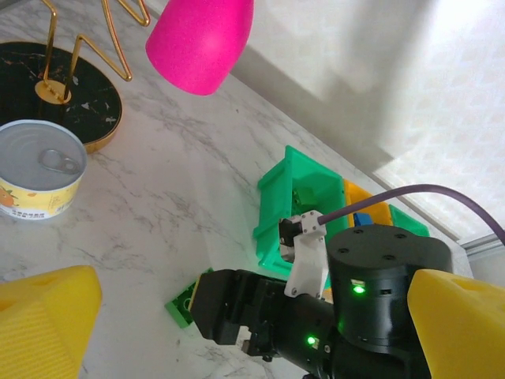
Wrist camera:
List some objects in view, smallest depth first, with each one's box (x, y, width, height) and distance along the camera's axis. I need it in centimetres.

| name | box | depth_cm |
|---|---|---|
| silver tin can | [0, 120, 88, 100] | 27.1 |
| pink cup | [146, 0, 107, 96] | 27.3 |
| gold wire mug rack | [35, 0, 116, 104] | 35.2 |
| green plastic bin | [253, 146, 95, 130] | 49.8 |

